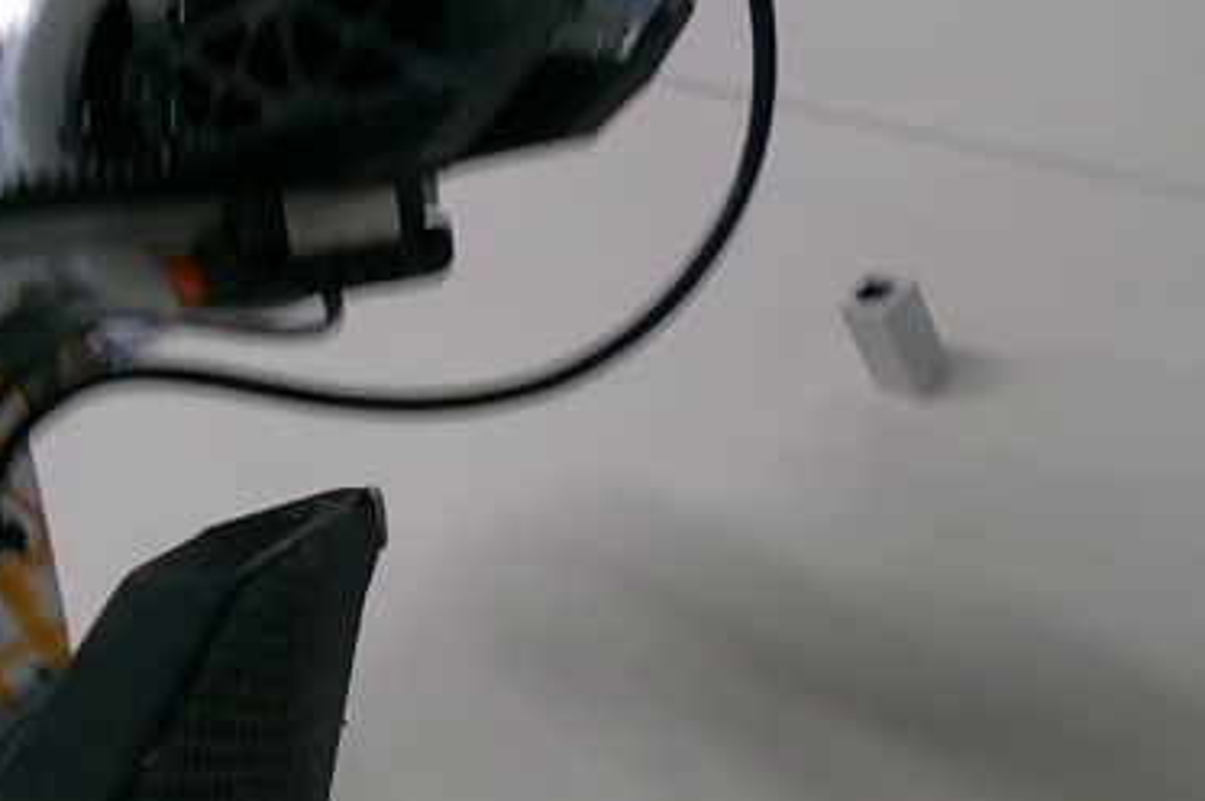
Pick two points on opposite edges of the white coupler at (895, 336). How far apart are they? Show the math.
Real span ≈ 4.2 cm
Edges: (868, 275), (923, 396)
Apparent span = √((923 - 868)² + (396 - 275)²) = 133 px
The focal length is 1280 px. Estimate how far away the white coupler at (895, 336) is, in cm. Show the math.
Depth = focal length × real span / apparent span = 1280 × 4.2 / 133 = 40.4 cm
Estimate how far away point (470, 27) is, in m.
0.16
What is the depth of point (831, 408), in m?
0.40
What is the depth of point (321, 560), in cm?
8.6
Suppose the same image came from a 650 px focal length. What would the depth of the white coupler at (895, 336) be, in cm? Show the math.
Depth = focal length × real span / apparent span = 650 × 4.2 / 133 = 20.5 cm
